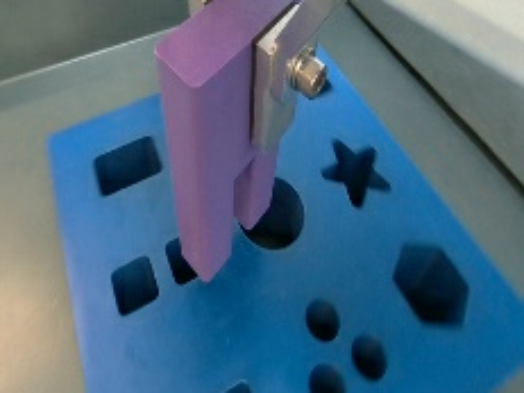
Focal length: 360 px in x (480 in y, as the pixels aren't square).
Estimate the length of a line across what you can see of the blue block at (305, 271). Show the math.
Physical span ≈ 23.9 cm
Edge pixels: (73, 310), (476, 243)
Span in pixels = √((476 - 73)² + (310 - 243)²) = 409 px
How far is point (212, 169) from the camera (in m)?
0.135
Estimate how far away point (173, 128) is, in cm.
12.7
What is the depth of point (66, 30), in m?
0.364
